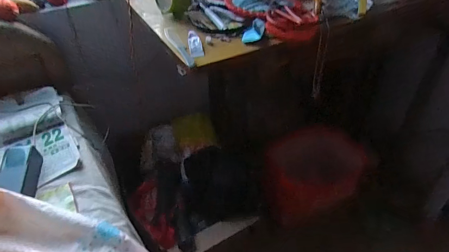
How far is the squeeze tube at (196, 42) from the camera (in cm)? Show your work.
Edges: (191, 30), (197, 57)
True size ≈ 5.3 cm
Size in the image = sqrt((197 - 191)^2 + (57 - 30)^2) = 28 px
Focal length ≈ 320 px
Distance = focal length * true size / size in the image = 320 * 5.3 / 28 = 60.6 cm
